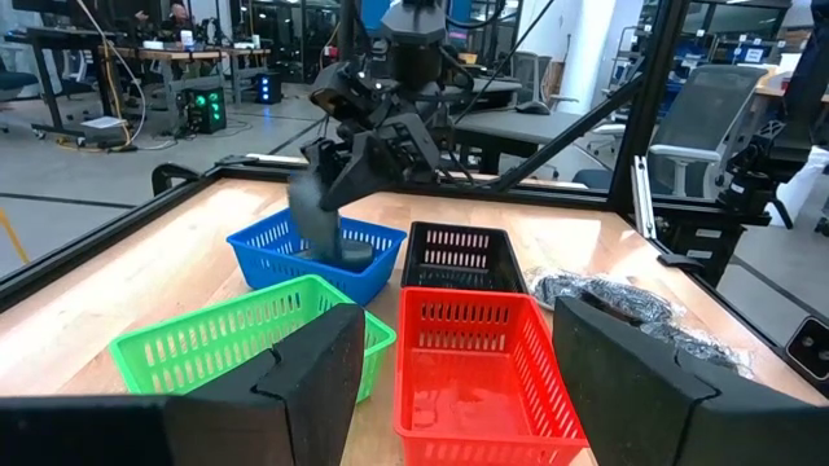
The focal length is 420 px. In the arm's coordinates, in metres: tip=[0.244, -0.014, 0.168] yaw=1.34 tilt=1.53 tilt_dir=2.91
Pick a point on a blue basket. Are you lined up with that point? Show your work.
Blue basket: at (266, 272)
Going straight down, the gripper lands: below the image
Offset right in the image ~ -0.150 m
Offset up in the image ~ 0.272 m
Image right, in the arm's axes = (cos(yaw), sin(yaw)) = (cos(1.34), sin(1.34)) = (0.229, 0.973)
Image up, in the arm's axes = (-sin(yaw), cos(yaw)) = (-0.973, 0.229)
Move = offset right * image right + offset up * image up = -0.150 * (0.229, 0.973) + 0.272 * (-0.973, 0.229) = (-0.299, -0.084) m
Goal = tip + move = (0.244, -0.014) + (-0.299, -0.084) = (-0.055, -0.098) m
Distance to move = sqrt((-0.299)**2 + (-0.084)**2) = 0.311 m
Lined up (within 0.02 m)? 0.311 >= 0.02, so no
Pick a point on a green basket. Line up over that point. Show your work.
Green basket: at (174, 355)
Going straight down, the gripper lands: below the image
Offset right in the image ~ -0.170 m
Offset up in the image ~ 0.143 m
Image right, in the arm's axes = (cos(yaw), sin(yaw)) = (cos(1.34), sin(1.34)) = (0.229, 0.973)
Image up, in the arm's axes = (-sin(yaw), cos(yaw)) = (-0.973, 0.229)
Move = offset right * image right + offset up * image up = -0.170 * (0.229, 0.973) + 0.143 * (-0.973, 0.229) = (-0.178, -0.133) m
Goal = tip + move = (0.244, -0.014) + (-0.178, -0.133) = (0.066, -0.147) m
Distance to move = sqrt((-0.178)**2 + (-0.133)**2) = 0.222 m
Lined up before the move (within 0.02 m)? 0.222 >= 0.02, so no
